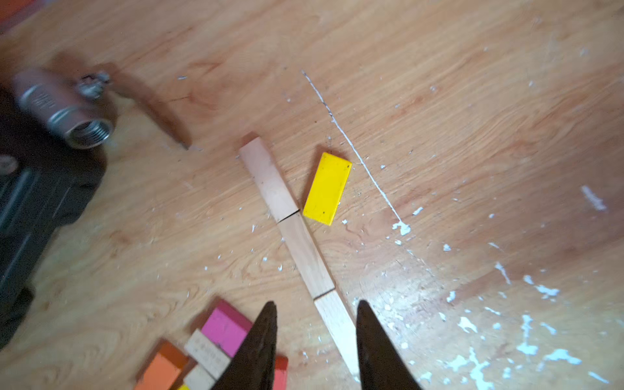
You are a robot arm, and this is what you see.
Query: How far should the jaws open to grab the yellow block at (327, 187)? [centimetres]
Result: approx. 2.9 cm
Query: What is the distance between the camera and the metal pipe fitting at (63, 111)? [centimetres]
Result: approx. 18.6 cm
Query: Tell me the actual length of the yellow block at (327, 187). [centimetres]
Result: approx. 5.9 cm
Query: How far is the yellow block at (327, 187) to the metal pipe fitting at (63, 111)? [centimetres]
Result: approx. 23.5 cm
